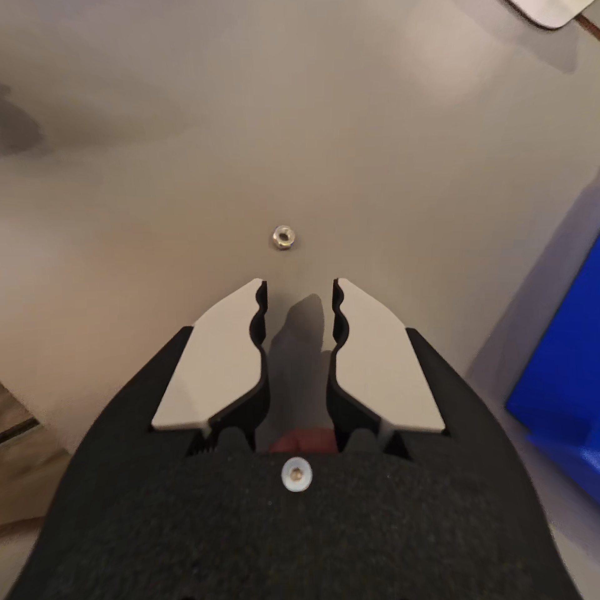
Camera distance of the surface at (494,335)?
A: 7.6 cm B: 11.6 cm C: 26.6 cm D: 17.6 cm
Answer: D
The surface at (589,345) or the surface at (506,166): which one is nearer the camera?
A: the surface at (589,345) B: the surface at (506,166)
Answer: A
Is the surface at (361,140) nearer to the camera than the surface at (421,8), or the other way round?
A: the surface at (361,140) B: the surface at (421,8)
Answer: A
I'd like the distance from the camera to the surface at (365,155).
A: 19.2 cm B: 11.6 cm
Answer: A
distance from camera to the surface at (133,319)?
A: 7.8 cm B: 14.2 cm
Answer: B
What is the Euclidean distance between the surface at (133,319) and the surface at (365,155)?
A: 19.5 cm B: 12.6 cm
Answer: A
